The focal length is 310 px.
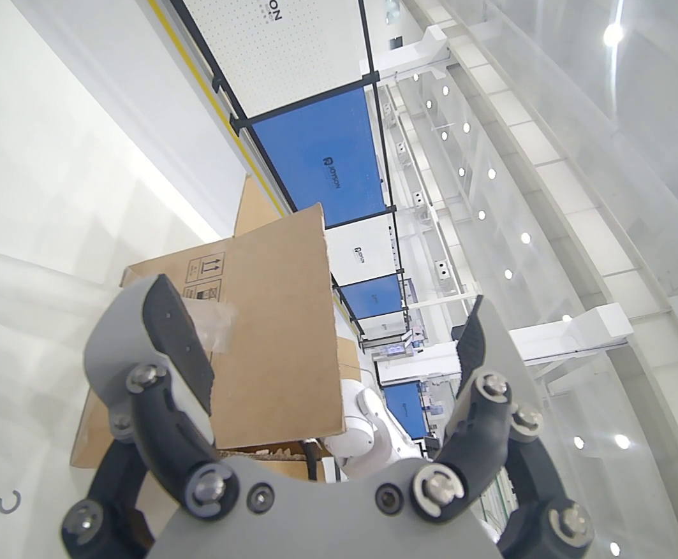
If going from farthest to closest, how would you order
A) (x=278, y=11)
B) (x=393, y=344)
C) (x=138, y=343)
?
(x=393, y=344) → (x=278, y=11) → (x=138, y=343)

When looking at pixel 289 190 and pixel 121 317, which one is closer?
pixel 121 317

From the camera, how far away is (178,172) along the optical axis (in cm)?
154.2

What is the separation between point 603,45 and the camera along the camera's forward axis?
12.703ft

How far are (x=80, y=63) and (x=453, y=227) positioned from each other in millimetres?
7203

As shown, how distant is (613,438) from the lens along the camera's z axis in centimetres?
442.1

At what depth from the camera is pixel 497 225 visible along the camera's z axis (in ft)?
21.450

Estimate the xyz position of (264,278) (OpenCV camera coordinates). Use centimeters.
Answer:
(-7.7, -0.1, 31.6)

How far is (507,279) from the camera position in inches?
253.95

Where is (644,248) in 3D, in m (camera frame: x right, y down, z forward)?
(4.203, -0.430, 4.074)

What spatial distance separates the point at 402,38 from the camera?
22.997ft

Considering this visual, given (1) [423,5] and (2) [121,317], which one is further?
(1) [423,5]

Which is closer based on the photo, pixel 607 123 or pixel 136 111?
pixel 136 111

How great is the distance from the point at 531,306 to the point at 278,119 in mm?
5880

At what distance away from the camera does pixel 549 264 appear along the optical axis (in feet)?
17.325

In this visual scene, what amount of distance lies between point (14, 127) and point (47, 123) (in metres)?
0.042

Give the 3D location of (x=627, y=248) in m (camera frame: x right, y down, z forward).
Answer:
(4.144, -0.448, 4.291)

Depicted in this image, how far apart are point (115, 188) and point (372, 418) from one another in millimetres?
493

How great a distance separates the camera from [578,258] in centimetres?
485.2

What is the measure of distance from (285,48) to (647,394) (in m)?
5.781

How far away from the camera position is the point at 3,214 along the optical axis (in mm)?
259

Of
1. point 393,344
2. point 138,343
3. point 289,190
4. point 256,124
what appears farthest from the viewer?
point 393,344

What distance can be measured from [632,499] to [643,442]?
1.025 m
